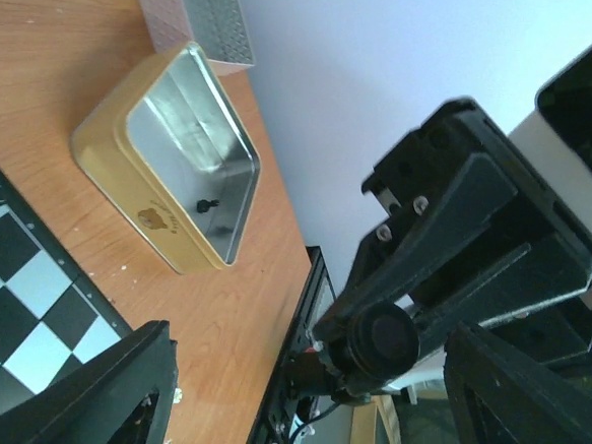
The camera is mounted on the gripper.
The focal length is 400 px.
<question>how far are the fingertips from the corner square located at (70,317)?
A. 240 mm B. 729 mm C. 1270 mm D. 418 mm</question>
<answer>A</answer>
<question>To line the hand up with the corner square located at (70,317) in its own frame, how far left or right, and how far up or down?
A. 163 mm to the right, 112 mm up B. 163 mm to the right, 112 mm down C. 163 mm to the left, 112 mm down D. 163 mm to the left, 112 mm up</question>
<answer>C</answer>
